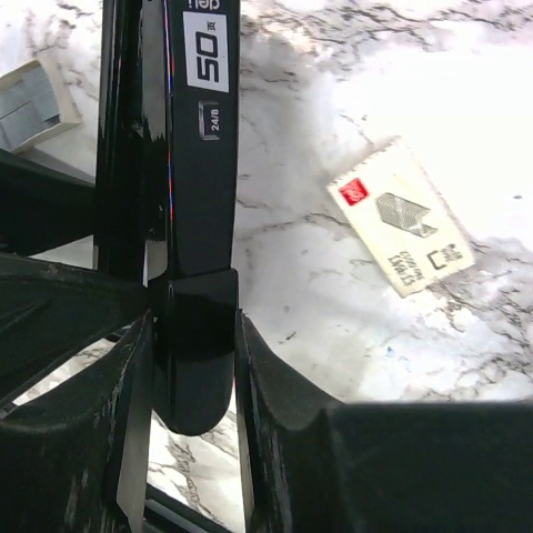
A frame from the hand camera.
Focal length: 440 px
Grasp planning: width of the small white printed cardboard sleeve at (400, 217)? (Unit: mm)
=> ~30 millimetres.
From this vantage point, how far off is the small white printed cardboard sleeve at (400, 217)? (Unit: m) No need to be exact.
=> ~0.16 metres.
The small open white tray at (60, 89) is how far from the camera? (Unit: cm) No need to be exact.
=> ~20 centimetres.
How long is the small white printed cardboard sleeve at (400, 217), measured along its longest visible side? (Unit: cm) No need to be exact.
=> ~5 centimetres.
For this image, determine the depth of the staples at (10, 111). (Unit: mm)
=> ~208 millimetres.
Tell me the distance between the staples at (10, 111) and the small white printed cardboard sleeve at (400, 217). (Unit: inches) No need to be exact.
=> ~7 inches.
